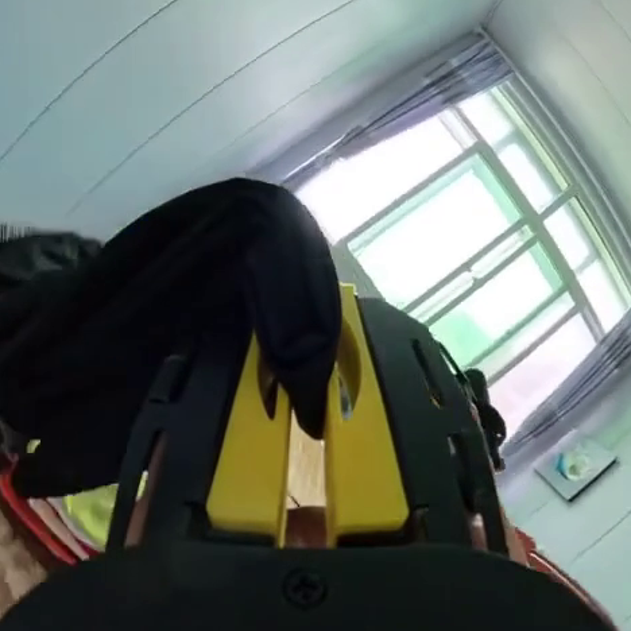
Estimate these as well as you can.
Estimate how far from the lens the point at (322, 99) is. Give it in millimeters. about 3600 mm
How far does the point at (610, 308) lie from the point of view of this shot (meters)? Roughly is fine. about 4.34 m
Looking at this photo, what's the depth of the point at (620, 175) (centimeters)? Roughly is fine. about 366 cm
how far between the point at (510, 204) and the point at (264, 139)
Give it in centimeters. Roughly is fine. about 305 cm
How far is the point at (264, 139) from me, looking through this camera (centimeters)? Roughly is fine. about 365 cm
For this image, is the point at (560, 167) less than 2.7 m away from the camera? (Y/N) N
